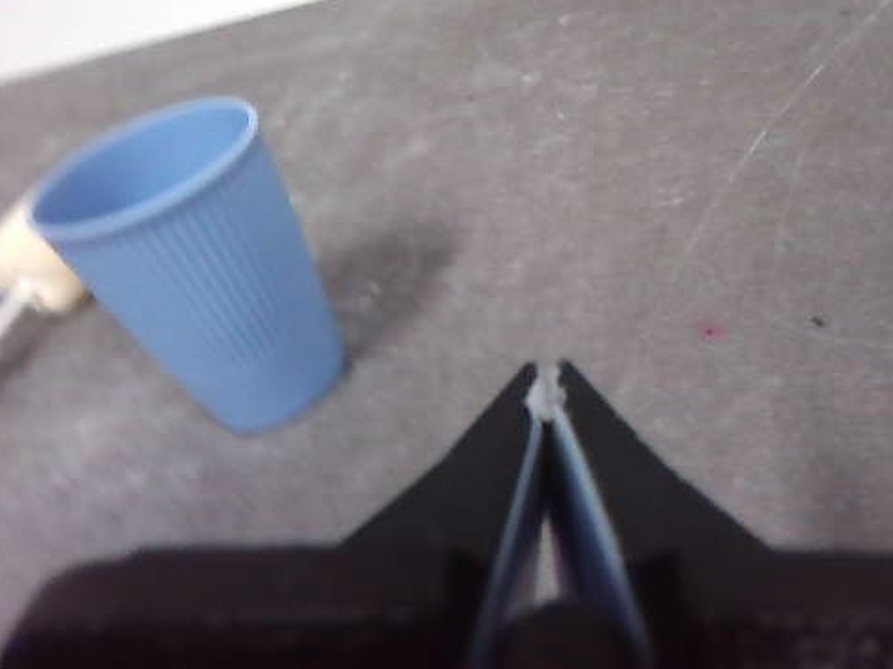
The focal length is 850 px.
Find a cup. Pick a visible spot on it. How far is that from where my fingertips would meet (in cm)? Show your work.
Where the fingertips would meet: at (547, 383), depth ≈ 13.4 cm
Cup: at (194, 261), depth ≈ 26.5 cm
Ahead = object depth - fingertip depth = 26.5 - 13.4 = 13.1 cm
Right of the fingertips ≈ -11.0 cm
Down from the fingertips ≈ -1.3 cm
Distance = sqrt(ahead^2 + right^2 + down^2) = sqrt(13.1^2 + (-11.0)^2 + (-1.3)^2) = 17.2 cm
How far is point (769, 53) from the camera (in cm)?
45.5
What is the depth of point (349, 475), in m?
0.29
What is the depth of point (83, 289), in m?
0.45
